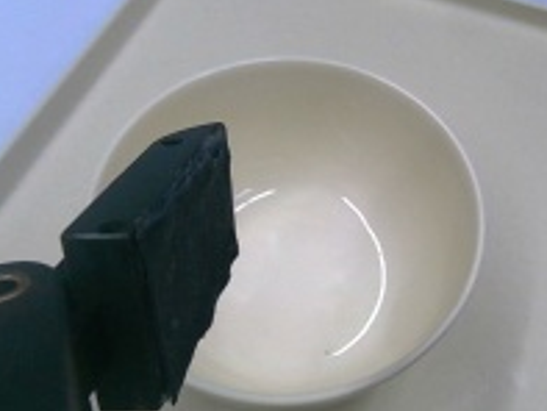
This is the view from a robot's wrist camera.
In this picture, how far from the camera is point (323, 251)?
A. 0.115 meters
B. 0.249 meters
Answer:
B
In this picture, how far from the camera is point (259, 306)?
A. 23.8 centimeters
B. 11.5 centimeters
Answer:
A
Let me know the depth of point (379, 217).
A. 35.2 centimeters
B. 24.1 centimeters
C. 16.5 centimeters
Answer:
B
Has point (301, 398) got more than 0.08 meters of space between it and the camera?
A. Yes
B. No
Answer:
A
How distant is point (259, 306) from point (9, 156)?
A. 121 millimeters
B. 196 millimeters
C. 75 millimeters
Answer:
A
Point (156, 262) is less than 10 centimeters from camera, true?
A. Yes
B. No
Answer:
A
